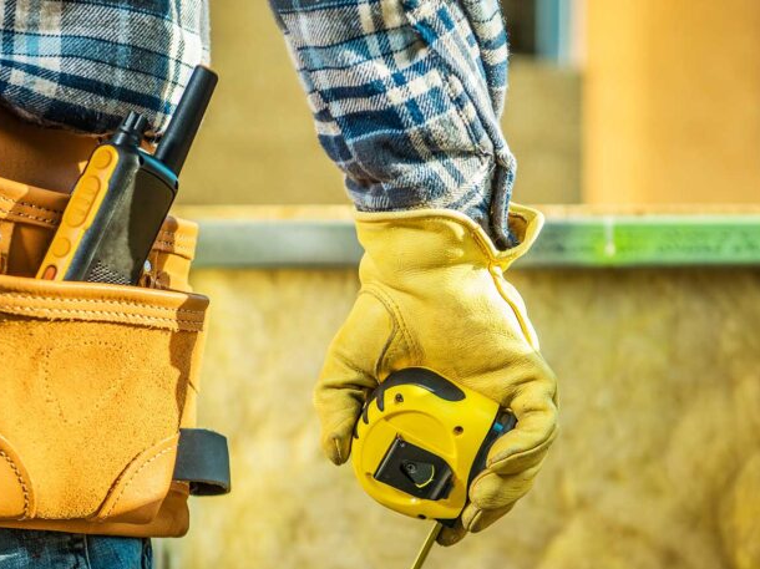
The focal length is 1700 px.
Q: Would the yellow leather work glove be more than 50 cm from the camera in this shot?
A: Yes.
Q: distance camera the tan leather tool pouch located at (x=33, y=371)
A: 96.8 cm.
Q: dist the yellow leather work glove located at (x=449, y=338) to the spot at pixel (x=386, y=6)?
A: 23.7 cm.
Q: what is distance of the spot at pixel (x=114, y=301) to the camera
A: 97.7 cm.
Q: How far does the spot at pixel (x=125, y=436) lie from the point of view of this shot?
A: 99.9 cm.
Q: How far does the spot at pixel (x=214, y=460) lie from the point of view of this shot?
A: 108.2 cm.
Q: Report the depth value at the spot at pixel (x=386, y=6).
A: 100.2 cm.
